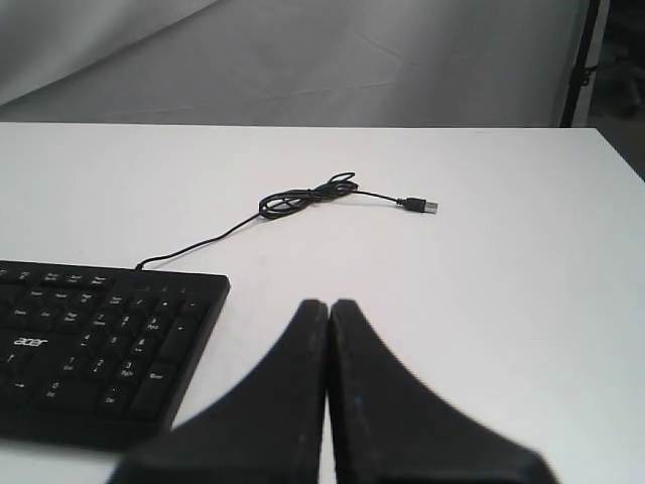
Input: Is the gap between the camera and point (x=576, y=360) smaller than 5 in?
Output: no
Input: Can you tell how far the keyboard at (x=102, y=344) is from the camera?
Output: 11.8 in
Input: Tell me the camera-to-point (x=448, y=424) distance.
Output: 2.6 in
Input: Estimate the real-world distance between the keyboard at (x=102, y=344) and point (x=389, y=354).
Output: 10.2 in
